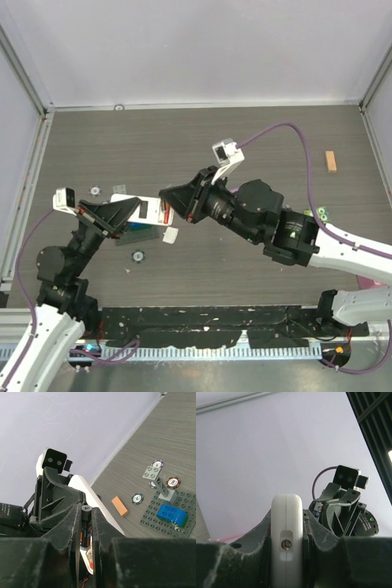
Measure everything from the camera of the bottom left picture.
Operator: Can you tell whether the blue brick located at <171, 514> is broader than 9 cm?
(a) No (b) Yes
Robot: a
Operator: Let me check the distance from the blue brick located at <171, 514> to the grey baseplate located at <193, 504>.
(a) 4.3 cm (b) 7.2 cm (c) 2.5 cm
Robot: b
